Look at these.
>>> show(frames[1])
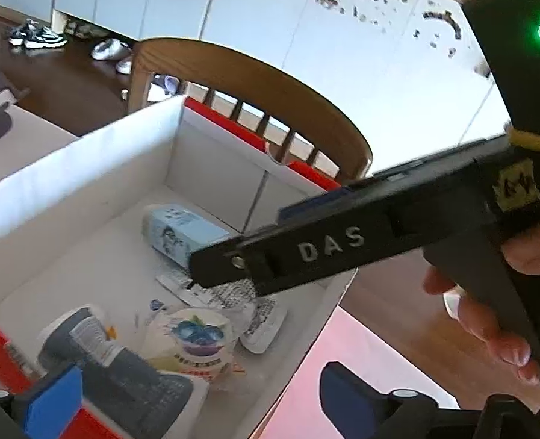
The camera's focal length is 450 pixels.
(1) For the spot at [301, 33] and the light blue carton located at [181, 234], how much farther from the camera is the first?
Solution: 139.3 centimetres
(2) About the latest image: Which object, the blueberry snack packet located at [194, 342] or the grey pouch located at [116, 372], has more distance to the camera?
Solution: the blueberry snack packet
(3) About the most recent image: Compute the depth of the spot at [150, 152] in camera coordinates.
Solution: 39.2 centimetres
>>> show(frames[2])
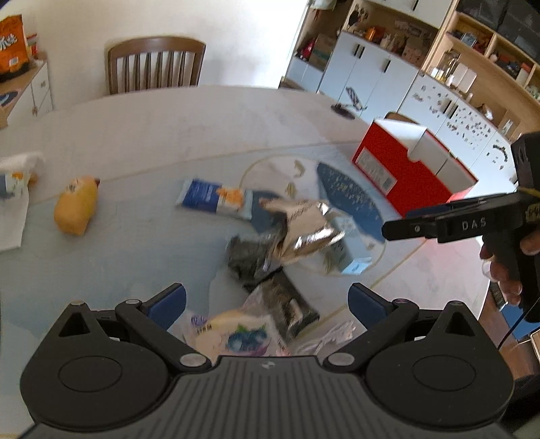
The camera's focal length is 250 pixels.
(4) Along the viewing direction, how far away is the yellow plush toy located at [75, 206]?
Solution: 21.3 centimetres
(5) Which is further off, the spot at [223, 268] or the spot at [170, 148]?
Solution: the spot at [170, 148]
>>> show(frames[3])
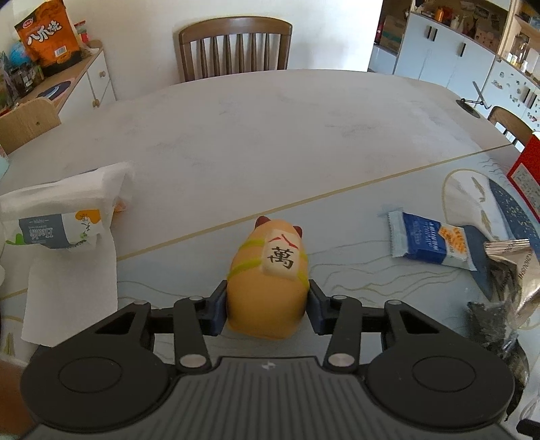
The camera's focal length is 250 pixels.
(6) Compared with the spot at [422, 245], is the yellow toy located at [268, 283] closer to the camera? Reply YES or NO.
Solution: YES
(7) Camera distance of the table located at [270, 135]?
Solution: 27.3 centimetres
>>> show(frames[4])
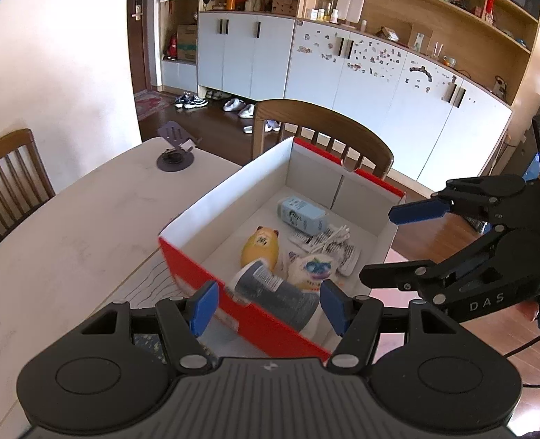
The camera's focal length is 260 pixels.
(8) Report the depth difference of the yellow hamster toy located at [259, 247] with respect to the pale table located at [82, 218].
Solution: -5.2 centimetres
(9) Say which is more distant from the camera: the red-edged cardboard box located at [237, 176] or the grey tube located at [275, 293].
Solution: the red-edged cardboard box
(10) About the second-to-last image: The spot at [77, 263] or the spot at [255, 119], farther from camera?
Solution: the spot at [255, 119]
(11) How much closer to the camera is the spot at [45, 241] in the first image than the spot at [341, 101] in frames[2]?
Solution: 201.6 centimetres
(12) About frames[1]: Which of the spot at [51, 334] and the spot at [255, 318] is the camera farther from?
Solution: the spot at [255, 318]
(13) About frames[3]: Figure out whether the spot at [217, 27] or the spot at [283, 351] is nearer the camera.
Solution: the spot at [283, 351]
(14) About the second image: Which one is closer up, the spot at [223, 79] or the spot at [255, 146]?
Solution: the spot at [255, 146]
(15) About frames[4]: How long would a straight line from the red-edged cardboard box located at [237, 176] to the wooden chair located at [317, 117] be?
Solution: 47.7 centimetres
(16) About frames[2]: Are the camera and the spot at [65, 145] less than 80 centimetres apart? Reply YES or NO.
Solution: YES
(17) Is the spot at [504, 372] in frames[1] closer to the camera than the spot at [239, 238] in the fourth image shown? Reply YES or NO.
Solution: NO
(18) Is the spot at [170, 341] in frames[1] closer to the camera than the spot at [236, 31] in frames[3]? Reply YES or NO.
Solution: YES
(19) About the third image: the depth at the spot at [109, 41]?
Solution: 58.9 centimetres
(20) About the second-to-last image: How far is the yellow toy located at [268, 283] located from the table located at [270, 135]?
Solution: 20.3 centimetres
